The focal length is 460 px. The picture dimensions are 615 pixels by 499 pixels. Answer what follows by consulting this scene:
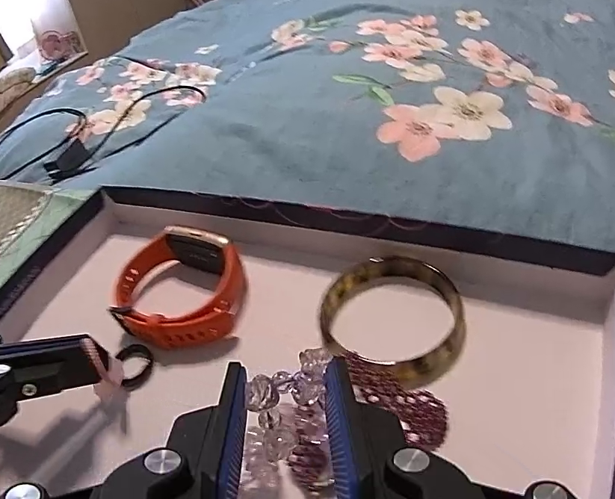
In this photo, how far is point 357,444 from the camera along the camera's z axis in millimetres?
86

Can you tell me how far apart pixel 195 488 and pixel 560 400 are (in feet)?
0.466

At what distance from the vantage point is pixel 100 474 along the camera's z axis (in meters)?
0.161

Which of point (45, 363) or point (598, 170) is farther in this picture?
point (598, 170)

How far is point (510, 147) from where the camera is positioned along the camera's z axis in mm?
396

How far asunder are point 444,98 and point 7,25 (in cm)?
256.2

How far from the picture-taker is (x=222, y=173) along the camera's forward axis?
0.450 meters

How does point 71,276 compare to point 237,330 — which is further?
point 71,276

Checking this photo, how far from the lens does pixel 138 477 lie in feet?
0.234

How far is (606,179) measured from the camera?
344 millimetres

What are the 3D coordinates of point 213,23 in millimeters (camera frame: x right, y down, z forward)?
(-236, -586, 1067)

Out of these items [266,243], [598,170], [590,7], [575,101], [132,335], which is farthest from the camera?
[590,7]

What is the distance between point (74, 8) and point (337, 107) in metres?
2.245

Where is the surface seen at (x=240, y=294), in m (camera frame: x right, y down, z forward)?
(-0.032, 0.021, 0.216)

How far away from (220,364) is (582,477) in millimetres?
155

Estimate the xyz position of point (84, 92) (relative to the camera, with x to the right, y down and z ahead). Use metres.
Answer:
(-0.480, -0.347, 0.875)

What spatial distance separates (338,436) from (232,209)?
0.168 metres

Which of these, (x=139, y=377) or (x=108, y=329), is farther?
(x=108, y=329)

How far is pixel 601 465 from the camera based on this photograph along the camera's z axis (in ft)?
0.405

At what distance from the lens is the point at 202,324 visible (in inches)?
7.66

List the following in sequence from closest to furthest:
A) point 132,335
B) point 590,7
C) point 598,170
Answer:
point 132,335 → point 598,170 → point 590,7

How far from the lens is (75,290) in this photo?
0.252 metres

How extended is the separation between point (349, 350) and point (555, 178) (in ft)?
0.918
